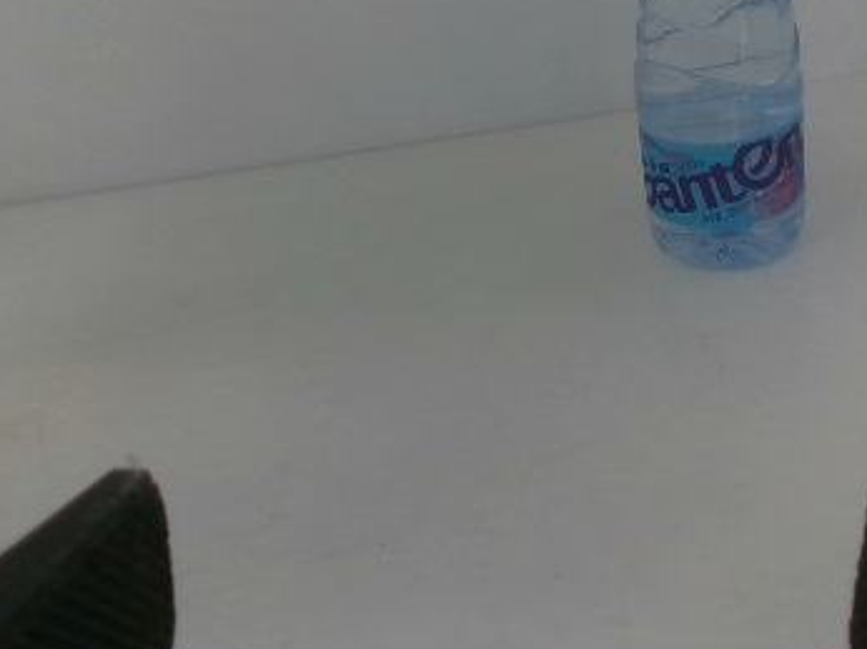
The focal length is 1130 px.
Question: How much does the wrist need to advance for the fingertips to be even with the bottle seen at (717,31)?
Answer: 33.0 centimetres

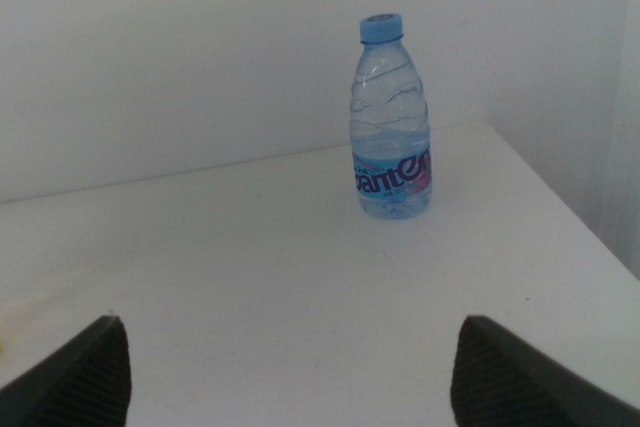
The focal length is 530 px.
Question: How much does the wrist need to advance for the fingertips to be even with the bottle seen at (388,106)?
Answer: 32.9 centimetres

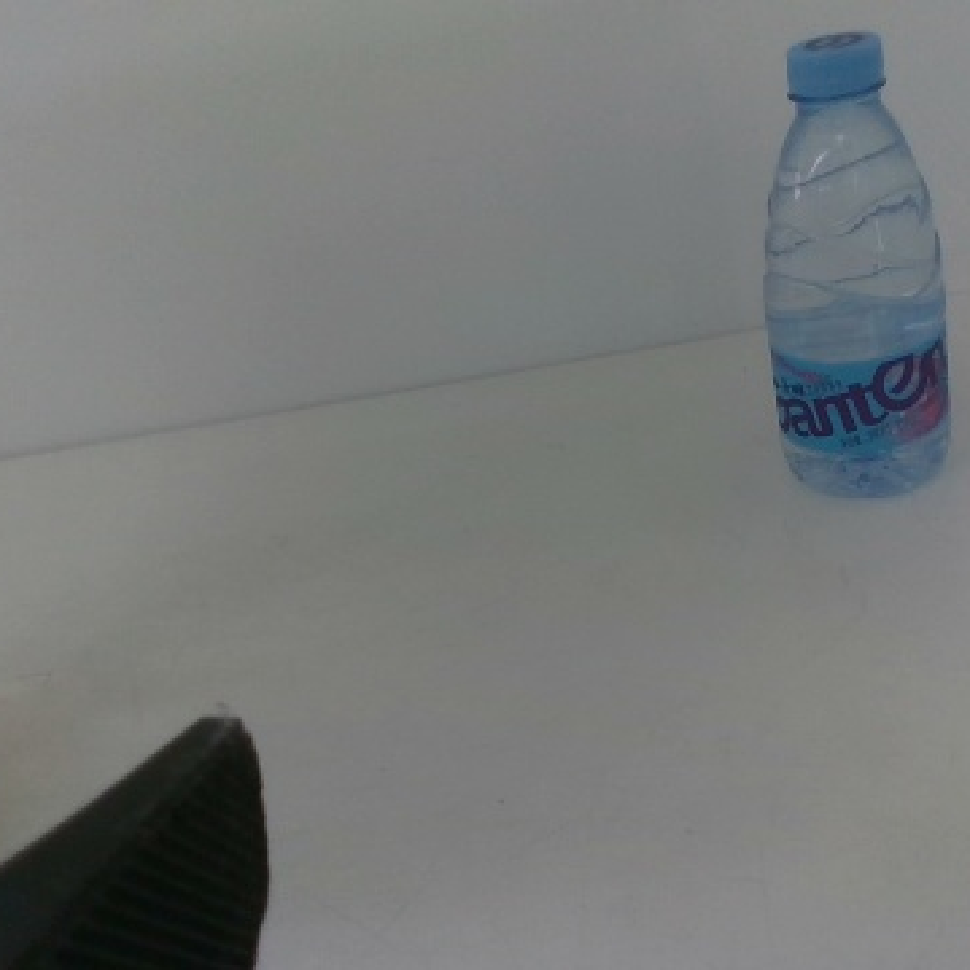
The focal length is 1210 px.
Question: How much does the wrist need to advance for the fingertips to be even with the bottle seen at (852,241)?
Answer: 33.0 centimetres

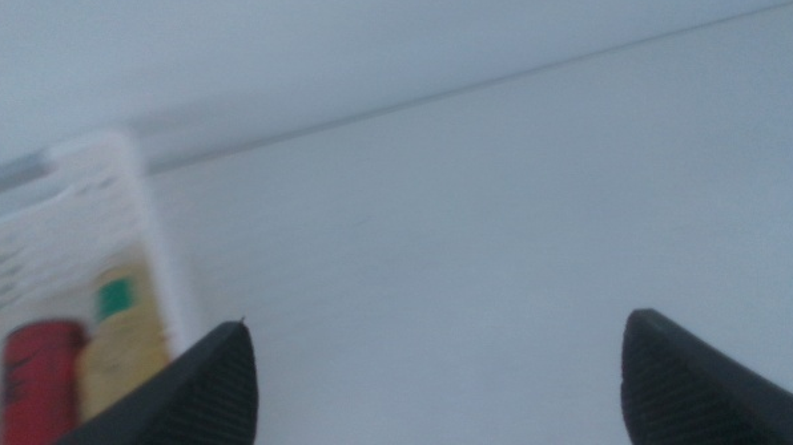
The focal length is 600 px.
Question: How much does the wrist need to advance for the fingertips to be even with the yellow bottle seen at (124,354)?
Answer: 26.6 centimetres

